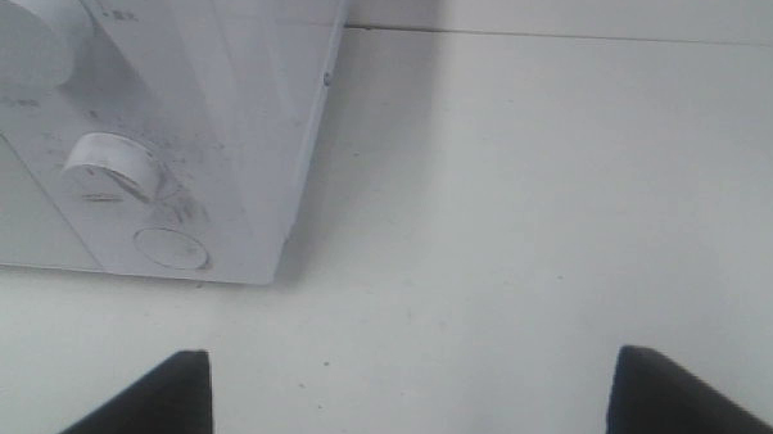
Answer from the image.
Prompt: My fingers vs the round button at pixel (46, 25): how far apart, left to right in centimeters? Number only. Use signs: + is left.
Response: +10.7

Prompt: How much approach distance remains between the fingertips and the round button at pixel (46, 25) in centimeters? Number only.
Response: 10.5

